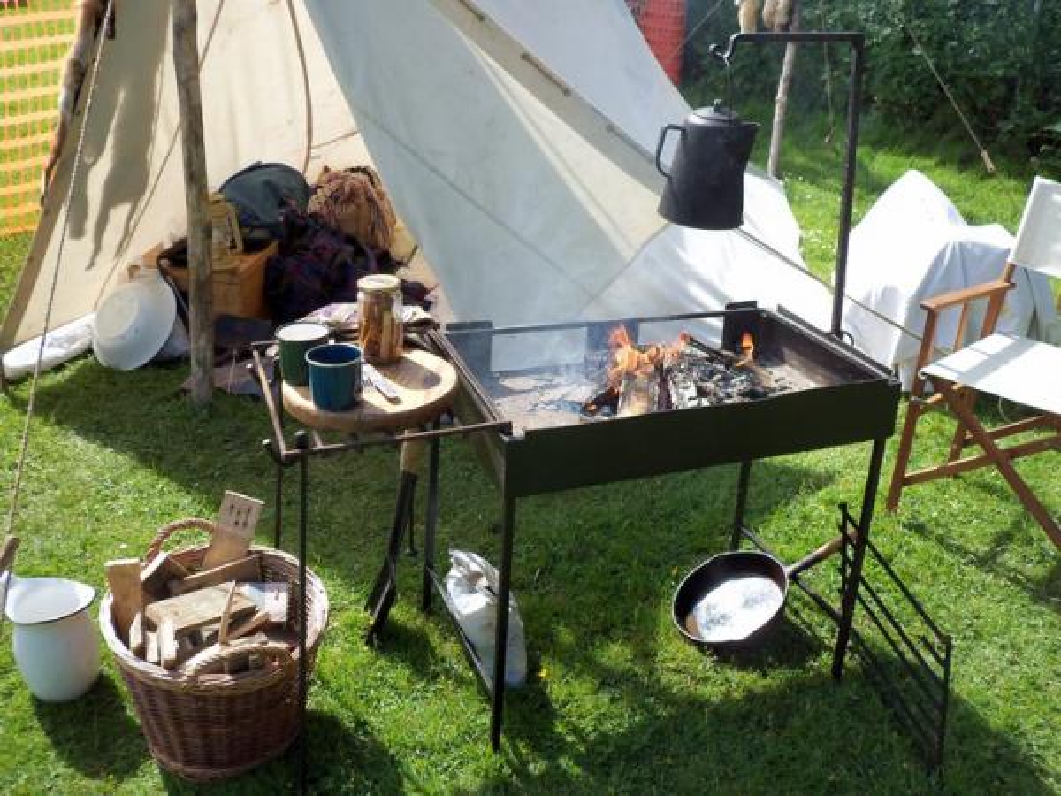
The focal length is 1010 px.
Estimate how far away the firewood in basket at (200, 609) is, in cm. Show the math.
Endpoints: (148, 623), (246, 595)
Physical size ≈ 25.9 cm
Apparent size = √((246 - 148)² + (623 - 595)²) = 102 px
Distance = focal length · physical size / apparent size = 1010 · 25.9 / 102 = 256.5 cm
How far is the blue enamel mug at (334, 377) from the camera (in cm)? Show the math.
Endpoints: (334, 343), (334, 412)
Physical size ≈ 15.7 cm
Apparent size = 412 - 343 = 69 px
Distance = focal length · physical size / apparent size = 1010 · 15.7 / 69 = 229.8 cm
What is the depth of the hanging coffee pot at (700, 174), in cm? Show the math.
Endpoints: (718, 102), (718, 231)
Physical size ≈ 31.1 cm
Apparent size = 231 - 102 = 129 px
Distance = focal length · physical size / apparent size = 1010 · 31.1 / 129 = 243.5 cm
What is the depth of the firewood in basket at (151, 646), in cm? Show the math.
Endpoints: (152, 631), (152, 663)
Physical size ≈ 7.9 cm
Apparent size = 663 - 631 = 32 px
Distance = focal length · physical size / apparent size = 1010 · 7.9 / 32 = 249.3 cm
